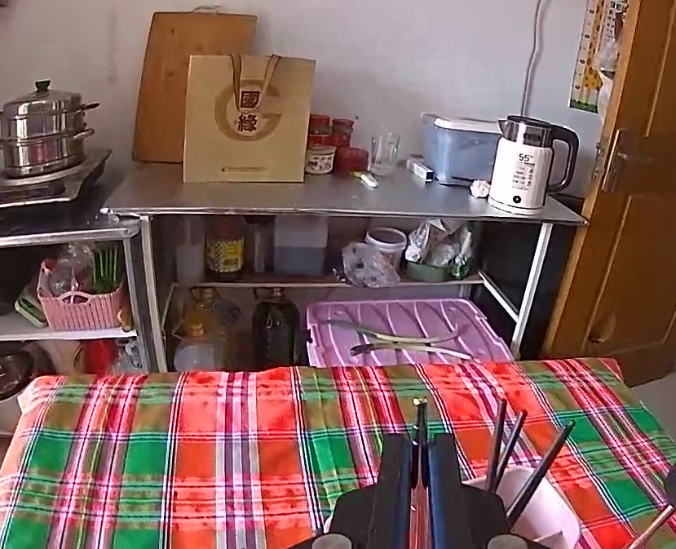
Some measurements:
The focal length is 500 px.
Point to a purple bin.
[404, 331]
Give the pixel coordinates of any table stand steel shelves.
[347, 209]
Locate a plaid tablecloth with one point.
[168, 482]
